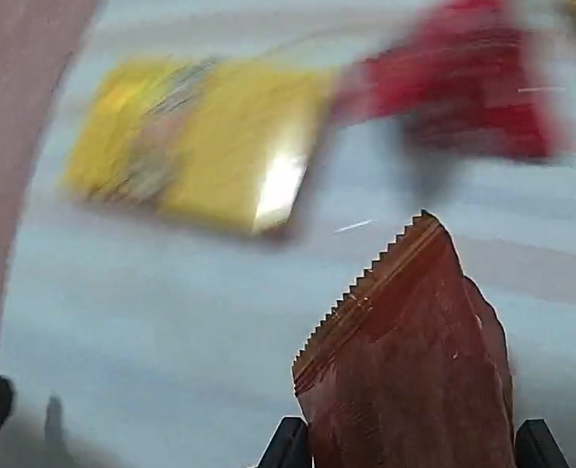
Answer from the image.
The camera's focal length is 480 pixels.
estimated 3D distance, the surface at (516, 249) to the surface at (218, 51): 0.130 m.
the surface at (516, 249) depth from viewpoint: 0.123 m.
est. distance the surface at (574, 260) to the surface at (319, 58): 0.106 m.
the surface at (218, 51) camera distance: 0.178 m.
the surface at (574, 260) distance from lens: 0.116 m.
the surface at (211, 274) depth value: 0.154 m.
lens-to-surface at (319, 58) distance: 0.160 m.
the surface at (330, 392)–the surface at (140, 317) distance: 0.088 m.
